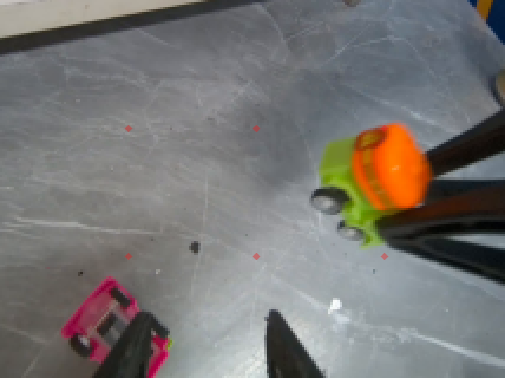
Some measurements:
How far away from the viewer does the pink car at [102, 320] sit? 116 millimetres
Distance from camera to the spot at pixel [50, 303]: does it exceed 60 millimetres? Yep
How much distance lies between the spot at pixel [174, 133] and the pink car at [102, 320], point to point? 121 millimetres
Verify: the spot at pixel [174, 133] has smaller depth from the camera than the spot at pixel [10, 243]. Nope
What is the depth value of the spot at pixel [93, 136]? 163 millimetres
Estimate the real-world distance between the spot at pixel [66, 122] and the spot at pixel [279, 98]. 172 millimetres
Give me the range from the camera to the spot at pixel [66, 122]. 158 millimetres
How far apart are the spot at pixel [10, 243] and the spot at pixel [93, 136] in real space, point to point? 76 millimetres
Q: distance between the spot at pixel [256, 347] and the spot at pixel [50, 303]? 124 millimetres
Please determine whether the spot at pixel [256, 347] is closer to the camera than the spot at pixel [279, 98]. Yep
